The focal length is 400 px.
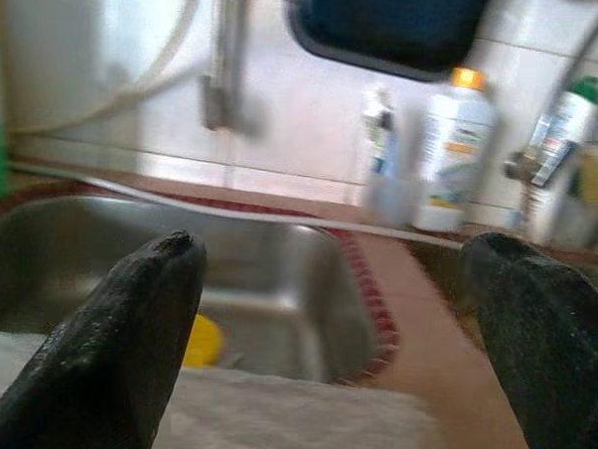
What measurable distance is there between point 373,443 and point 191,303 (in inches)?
6.33

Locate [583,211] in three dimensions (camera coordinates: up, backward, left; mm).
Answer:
(20, -583, -421)

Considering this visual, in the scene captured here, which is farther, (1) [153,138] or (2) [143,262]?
(1) [153,138]

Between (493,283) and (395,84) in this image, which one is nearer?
(493,283)

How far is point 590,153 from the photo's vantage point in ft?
1.84

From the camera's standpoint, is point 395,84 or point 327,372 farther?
point 395,84

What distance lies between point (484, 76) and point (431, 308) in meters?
0.35

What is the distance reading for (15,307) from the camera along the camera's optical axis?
0.46m

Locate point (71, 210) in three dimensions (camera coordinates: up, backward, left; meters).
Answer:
(0.019, -0.517, 0.300)

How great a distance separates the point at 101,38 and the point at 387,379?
0.56m

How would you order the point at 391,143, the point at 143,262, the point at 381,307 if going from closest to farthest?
the point at 143,262, the point at 381,307, the point at 391,143

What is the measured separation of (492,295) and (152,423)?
0.07 m

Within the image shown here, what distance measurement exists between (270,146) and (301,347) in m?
0.30

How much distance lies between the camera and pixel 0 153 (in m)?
0.43

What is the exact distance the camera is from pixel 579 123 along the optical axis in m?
0.55

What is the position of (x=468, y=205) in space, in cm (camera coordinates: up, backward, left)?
(3.2, -64.8, -27.7)

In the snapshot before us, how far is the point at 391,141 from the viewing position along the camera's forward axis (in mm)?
503

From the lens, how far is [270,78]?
571 mm

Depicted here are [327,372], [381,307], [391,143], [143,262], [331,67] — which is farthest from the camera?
[331,67]

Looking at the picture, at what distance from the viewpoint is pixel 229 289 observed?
0.58 m

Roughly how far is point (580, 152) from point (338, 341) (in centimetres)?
44.3

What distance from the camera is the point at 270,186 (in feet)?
2.06

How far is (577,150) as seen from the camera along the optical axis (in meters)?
0.56
